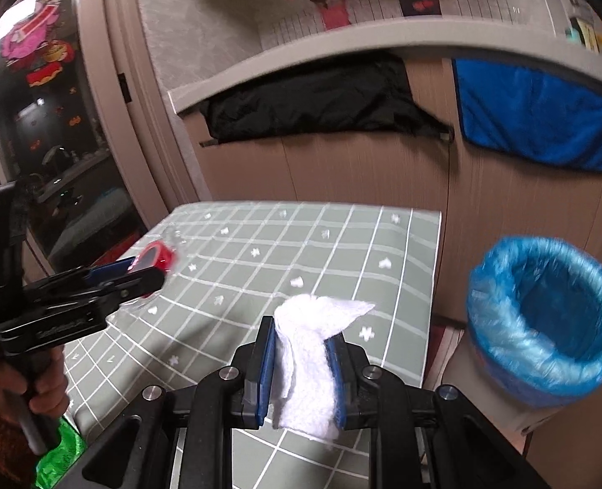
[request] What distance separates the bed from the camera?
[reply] I don't see a bed.
